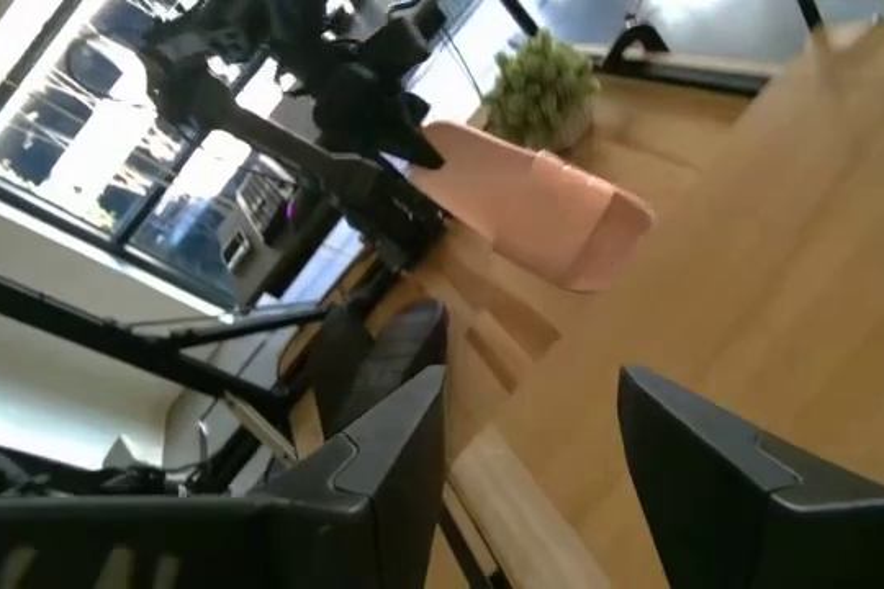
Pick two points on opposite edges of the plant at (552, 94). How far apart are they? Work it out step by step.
Physical size ≈ 12.0 cm
Edges: (500, 74), (588, 109)
Size in the image = √((588 - 500)² + (109 - 74)²) = 95 px
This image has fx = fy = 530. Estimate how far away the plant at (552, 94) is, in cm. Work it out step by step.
Distance from the camera = focal length × physical size / size in the image = 530 × 12.0 / 95 = 66.9 cm
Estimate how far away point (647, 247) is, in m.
0.36
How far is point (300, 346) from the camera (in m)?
0.91
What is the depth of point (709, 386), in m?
0.28
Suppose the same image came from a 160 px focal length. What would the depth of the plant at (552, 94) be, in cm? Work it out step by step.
Distance from the camera = focal length × physical size / size in the image = 160 × 12.0 / 95 = 20.2 cm
